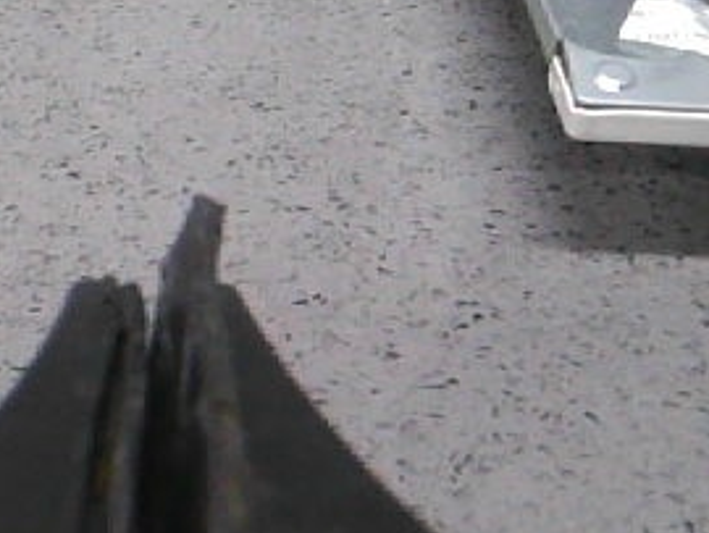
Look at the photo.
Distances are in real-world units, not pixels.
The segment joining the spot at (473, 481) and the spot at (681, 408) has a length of 4.0 centimetres.
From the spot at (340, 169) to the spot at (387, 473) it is 8.6 centimetres.
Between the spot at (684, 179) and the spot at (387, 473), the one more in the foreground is the spot at (387, 473).
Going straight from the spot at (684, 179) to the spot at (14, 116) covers 14.4 centimetres.
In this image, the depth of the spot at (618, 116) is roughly 23.5 centimetres.
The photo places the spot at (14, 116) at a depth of 28.1 centimetres.
